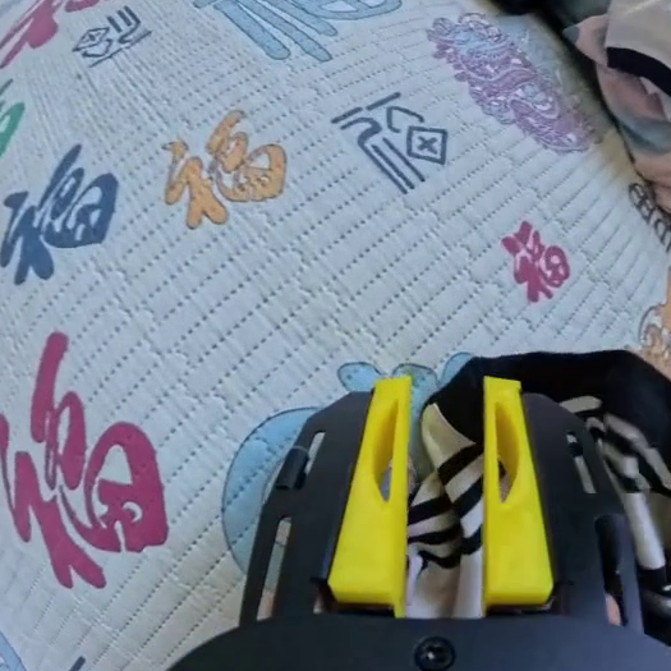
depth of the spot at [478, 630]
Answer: approximately 4.1 cm
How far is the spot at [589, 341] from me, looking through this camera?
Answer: approximately 20.1 cm
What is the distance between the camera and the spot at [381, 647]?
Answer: approximately 4.3 cm
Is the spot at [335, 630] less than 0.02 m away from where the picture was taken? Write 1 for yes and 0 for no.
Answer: 0
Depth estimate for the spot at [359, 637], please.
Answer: approximately 4.5 cm
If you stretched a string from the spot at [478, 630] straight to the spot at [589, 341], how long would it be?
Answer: approximately 22.5 cm
